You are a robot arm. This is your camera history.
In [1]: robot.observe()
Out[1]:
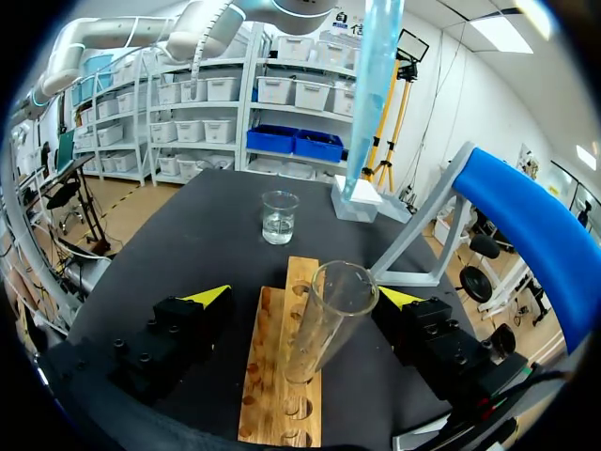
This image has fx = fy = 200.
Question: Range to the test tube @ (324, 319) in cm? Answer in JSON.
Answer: {"answer_cm": 6.3}

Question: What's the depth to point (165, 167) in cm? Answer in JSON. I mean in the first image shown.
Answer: {"answer_cm": 181.8}

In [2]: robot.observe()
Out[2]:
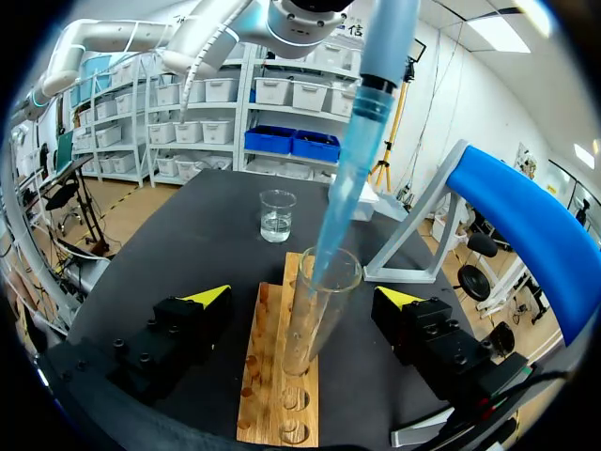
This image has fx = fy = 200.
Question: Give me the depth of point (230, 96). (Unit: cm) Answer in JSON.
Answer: {"answer_cm": 147.9}

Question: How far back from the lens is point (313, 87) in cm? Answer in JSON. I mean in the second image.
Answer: {"answer_cm": 129.4}

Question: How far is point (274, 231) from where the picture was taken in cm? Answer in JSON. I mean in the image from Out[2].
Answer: {"answer_cm": 36.2}

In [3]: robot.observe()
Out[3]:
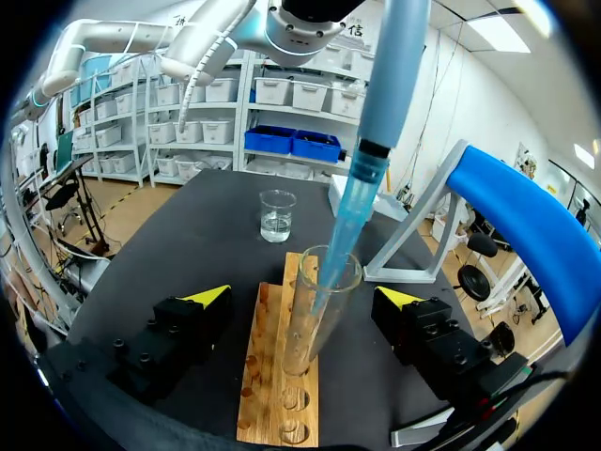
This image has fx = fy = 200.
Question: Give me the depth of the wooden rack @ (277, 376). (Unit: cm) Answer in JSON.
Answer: {"answer_cm": 14.5}

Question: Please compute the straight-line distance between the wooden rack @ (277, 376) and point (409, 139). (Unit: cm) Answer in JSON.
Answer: {"answer_cm": 256.2}

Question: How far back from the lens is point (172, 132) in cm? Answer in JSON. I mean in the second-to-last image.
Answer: {"answer_cm": 163.4}

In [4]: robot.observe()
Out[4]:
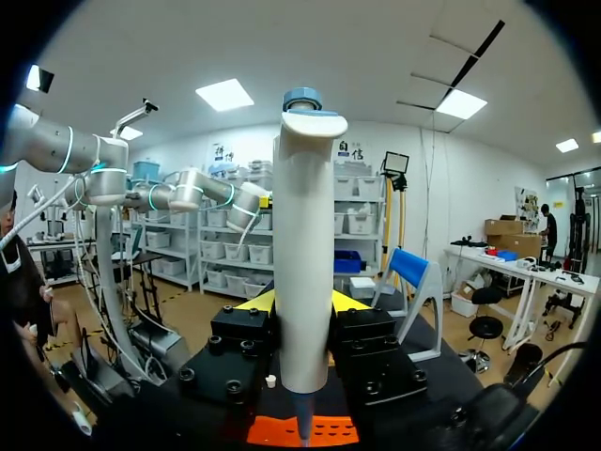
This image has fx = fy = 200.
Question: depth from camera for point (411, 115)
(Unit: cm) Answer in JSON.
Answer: {"answer_cm": 225.2}

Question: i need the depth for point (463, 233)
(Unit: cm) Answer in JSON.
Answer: {"answer_cm": 242.0}

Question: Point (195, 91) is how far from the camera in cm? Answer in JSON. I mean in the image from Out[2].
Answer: {"answer_cm": 137.4}

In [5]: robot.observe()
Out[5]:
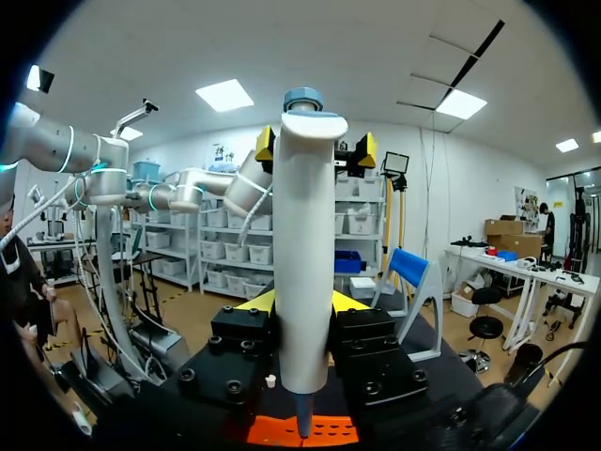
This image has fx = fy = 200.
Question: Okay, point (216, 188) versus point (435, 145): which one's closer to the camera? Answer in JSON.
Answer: {"answer": "point (216, 188)"}

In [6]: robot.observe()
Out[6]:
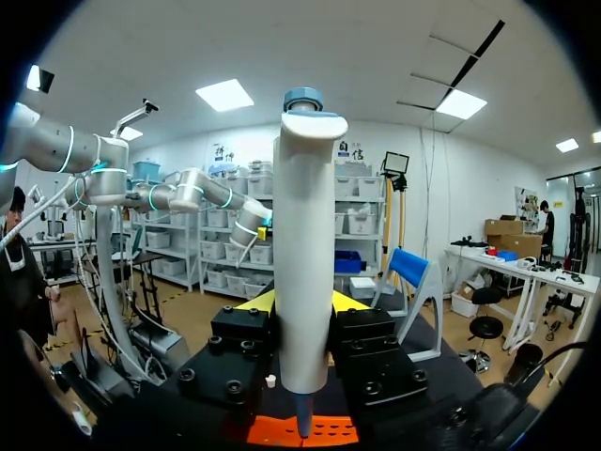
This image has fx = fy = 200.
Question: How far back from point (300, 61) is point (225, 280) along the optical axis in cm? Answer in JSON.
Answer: {"answer_cm": 95.3}

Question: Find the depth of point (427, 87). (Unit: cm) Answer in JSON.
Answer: {"answer_cm": 157.7}

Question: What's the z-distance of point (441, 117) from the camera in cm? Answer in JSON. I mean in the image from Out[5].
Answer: {"answer_cm": 210.8}

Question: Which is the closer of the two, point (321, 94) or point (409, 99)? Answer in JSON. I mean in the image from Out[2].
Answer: {"answer": "point (321, 94)"}

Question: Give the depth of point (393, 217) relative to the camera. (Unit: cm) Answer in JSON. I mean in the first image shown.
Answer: {"answer_cm": 48.0}

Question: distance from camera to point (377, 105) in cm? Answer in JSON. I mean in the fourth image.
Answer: {"answer_cm": 221.1}

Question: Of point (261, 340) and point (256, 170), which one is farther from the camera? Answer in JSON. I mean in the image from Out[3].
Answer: {"answer": "point (256, 170)"}

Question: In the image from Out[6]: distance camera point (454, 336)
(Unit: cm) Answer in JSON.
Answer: {"answer_cm": 127.1}

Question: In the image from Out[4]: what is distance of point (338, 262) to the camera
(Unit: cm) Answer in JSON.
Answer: {"answer_cm": 207.3}

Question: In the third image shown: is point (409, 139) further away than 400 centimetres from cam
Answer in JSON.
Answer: {"answer": false}

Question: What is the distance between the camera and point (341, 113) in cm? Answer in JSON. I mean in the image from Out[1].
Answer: {"answer_cm": 145.6}

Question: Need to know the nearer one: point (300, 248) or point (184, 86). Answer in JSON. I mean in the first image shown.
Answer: {"answer": "point (300, 248)"}

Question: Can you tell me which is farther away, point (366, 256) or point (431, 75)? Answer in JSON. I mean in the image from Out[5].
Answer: {"answer": "point (366, 256)"}

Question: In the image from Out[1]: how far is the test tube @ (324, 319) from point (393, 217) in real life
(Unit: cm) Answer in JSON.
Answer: {"answer_cm": 47.5}

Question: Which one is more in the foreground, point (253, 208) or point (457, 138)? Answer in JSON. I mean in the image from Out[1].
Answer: {"answer": "point (253, 208)"}

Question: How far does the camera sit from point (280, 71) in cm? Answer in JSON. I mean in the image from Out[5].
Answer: {"answer_cm": 167.8}

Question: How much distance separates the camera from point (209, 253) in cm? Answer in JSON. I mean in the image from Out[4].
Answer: {"answer_cm": 237.5}

